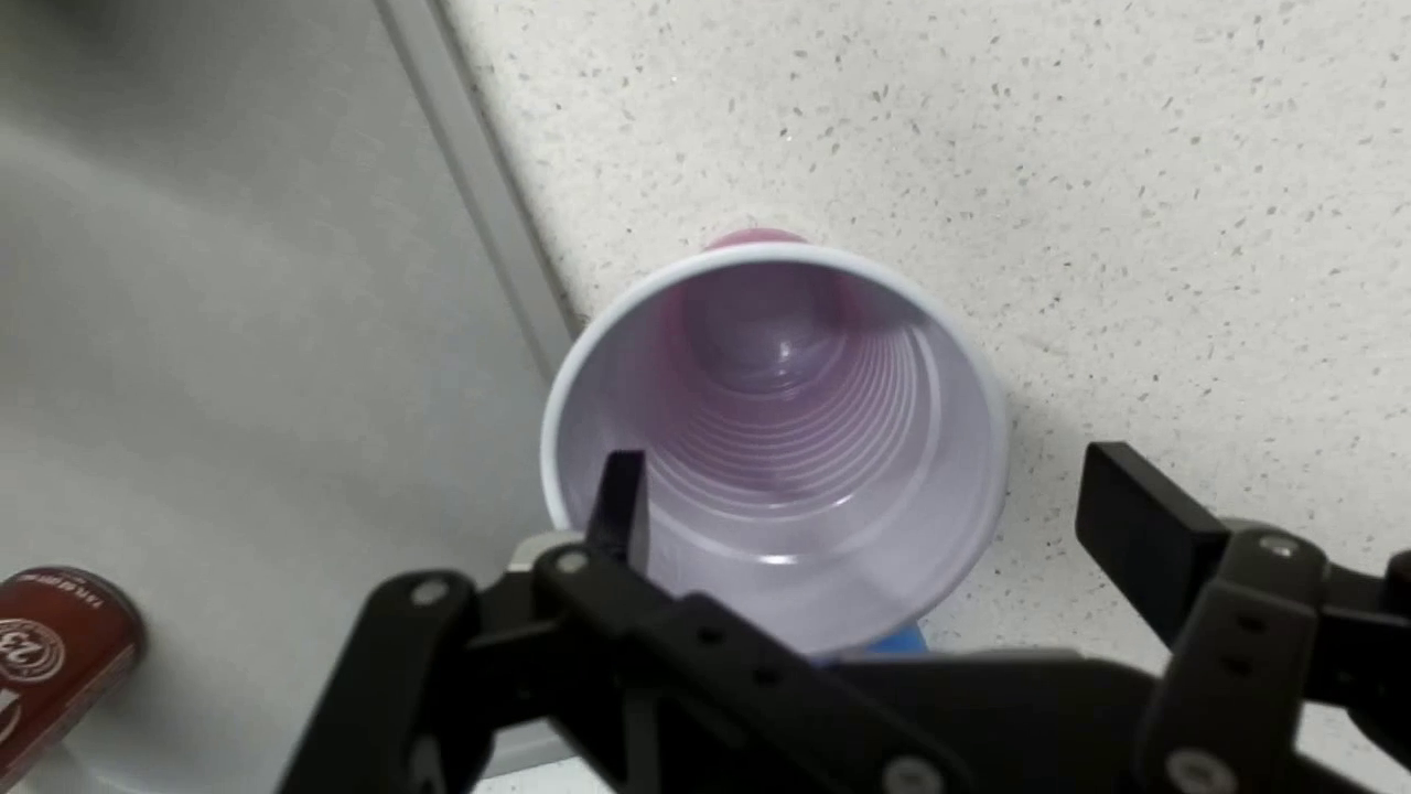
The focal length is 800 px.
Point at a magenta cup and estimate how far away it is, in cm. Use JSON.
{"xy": [776, 367], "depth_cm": 26.9}
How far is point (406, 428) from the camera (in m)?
0.285
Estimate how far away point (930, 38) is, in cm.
23.7
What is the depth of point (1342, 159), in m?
0.245
